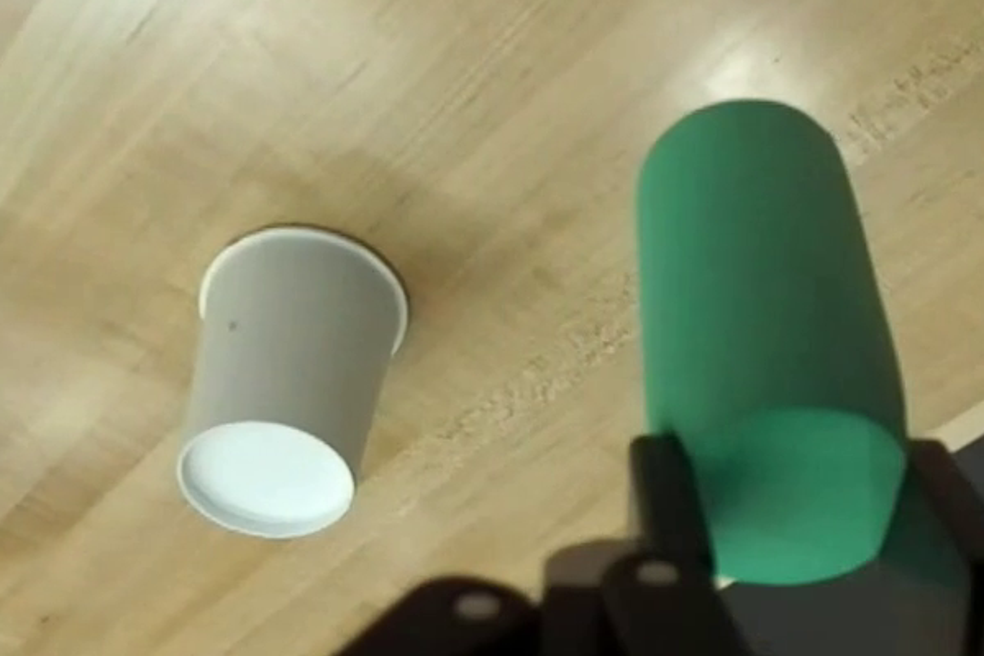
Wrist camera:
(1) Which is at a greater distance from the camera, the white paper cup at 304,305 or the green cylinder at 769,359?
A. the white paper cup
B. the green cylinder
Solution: A.
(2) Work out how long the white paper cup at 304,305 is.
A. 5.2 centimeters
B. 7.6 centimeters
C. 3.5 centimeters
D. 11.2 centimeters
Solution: D.
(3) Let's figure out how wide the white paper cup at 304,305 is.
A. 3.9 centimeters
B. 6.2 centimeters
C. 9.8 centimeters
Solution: B.
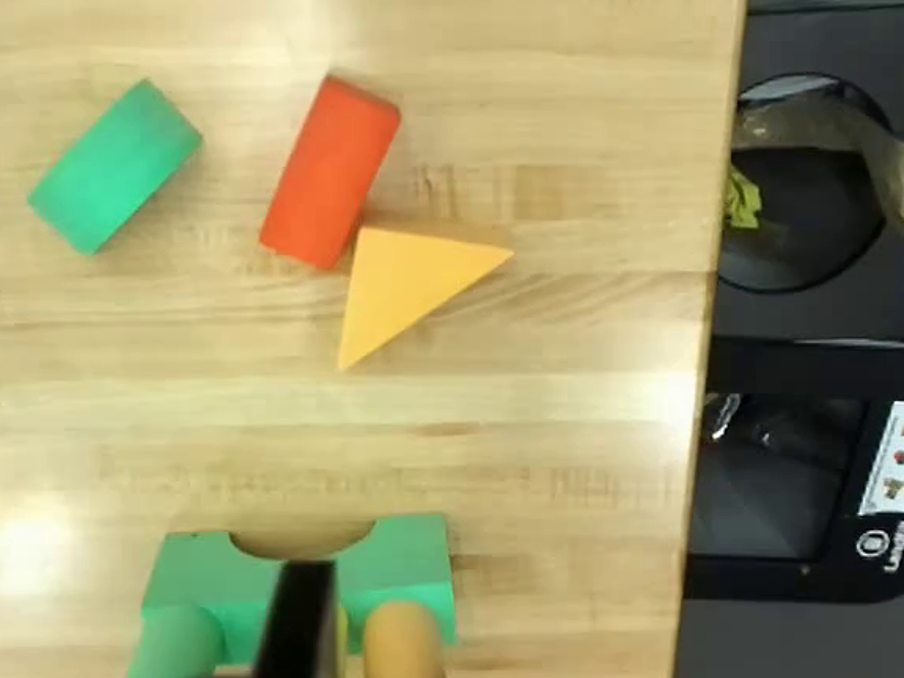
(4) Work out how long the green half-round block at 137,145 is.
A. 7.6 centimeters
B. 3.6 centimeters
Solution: A.
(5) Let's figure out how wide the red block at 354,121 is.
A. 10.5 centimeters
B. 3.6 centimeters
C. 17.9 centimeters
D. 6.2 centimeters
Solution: B.
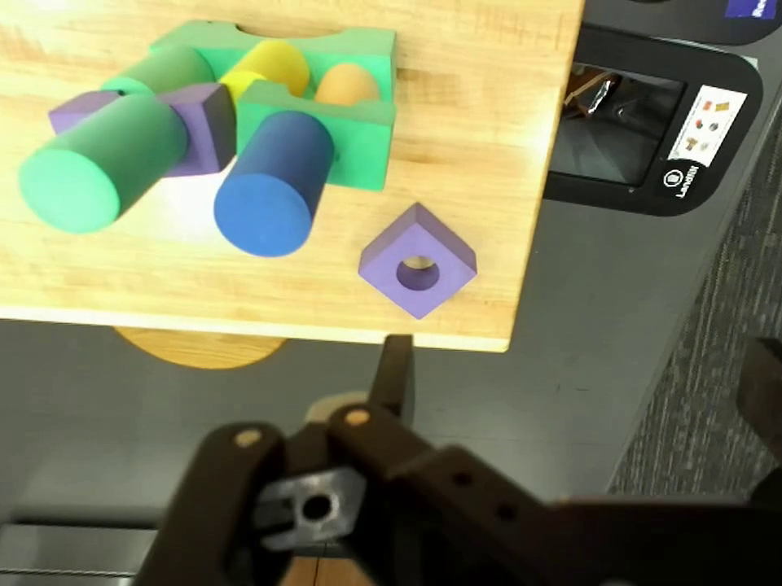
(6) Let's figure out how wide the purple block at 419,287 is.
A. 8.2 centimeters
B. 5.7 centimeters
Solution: A.
